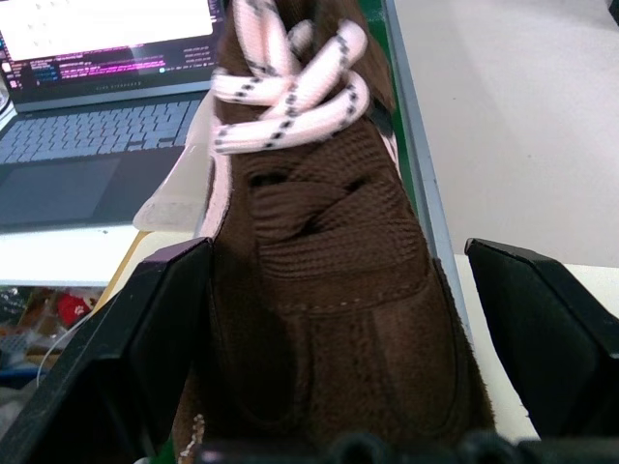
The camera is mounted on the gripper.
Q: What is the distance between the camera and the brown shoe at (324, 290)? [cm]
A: 9.2cm
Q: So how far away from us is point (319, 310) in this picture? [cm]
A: 8.8cm
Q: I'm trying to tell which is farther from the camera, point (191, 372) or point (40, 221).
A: Point (40, 221)
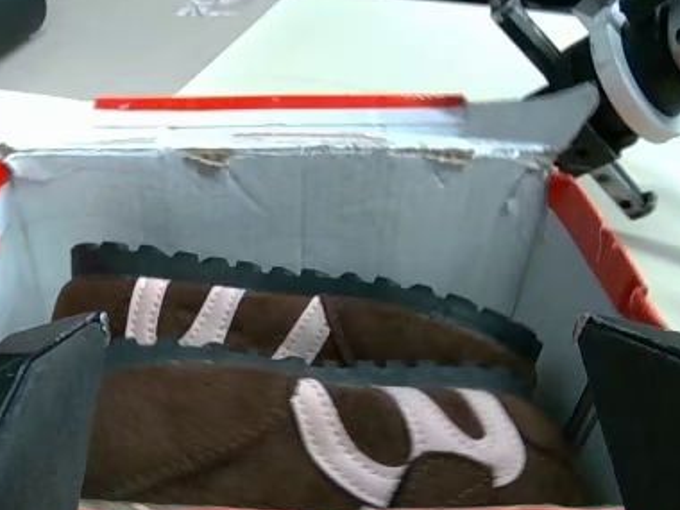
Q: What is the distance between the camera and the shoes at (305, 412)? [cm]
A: 18.7cm
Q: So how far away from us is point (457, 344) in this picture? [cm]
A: 22.2cm
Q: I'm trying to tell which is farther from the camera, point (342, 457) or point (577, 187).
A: Point (577, 187)
